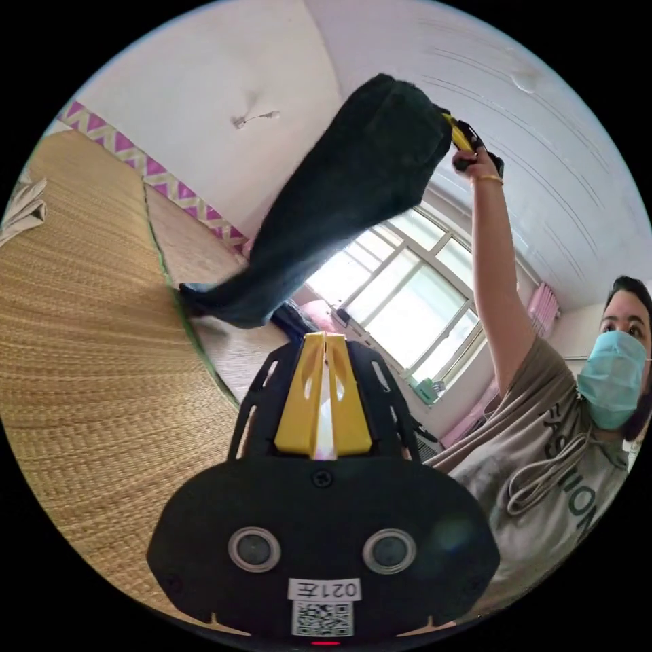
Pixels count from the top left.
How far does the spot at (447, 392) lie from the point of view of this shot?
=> Roughly 232.0 centimetres from the viewpoint.
